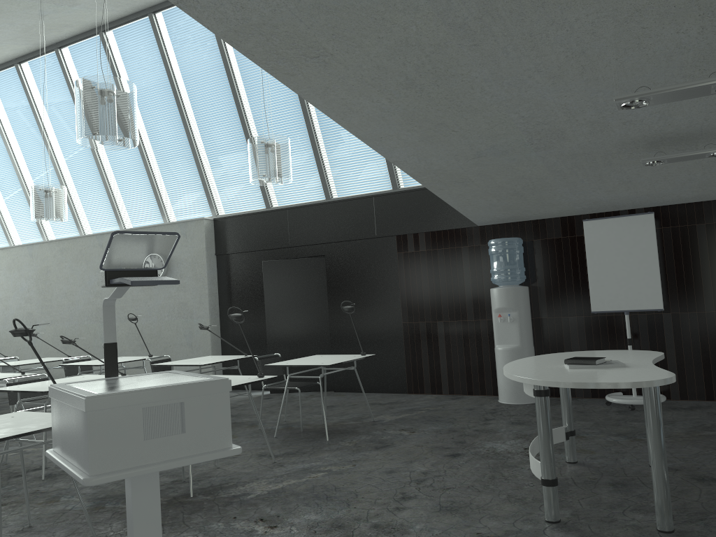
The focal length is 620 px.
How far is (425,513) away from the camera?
3.45 m

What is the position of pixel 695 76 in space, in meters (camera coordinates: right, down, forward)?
(2.05, -1.17, 3.77)

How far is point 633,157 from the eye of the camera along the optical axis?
508 cm

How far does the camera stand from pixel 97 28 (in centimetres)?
902

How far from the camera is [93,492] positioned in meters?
4.20

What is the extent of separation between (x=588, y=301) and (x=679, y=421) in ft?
5.49

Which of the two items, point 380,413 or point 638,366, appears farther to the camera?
point 380,413

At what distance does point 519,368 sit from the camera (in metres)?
3.60

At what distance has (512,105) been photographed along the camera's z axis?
4193mm

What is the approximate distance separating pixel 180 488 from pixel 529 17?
11.9ft

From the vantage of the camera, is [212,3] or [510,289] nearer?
[212,3]

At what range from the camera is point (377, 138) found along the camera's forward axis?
4789 millimetres

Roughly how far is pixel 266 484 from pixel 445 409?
2.82m

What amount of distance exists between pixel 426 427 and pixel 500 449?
104 cm

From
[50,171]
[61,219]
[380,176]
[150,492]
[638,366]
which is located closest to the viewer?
[150,492]

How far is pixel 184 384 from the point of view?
222 centimetres

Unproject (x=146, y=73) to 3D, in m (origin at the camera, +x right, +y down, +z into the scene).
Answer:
(-3.05, -2.82, 8.95)

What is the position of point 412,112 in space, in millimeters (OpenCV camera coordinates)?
(384, -1087, 4333)

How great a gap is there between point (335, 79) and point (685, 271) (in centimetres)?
434

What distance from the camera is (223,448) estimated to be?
2293mm

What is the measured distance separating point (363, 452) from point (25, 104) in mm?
8708

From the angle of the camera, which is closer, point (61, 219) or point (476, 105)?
point (476, 105)

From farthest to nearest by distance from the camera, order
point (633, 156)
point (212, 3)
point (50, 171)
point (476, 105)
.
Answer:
point (50, 171) → point (633, 156) → point (476, 105) → point (212, 3)
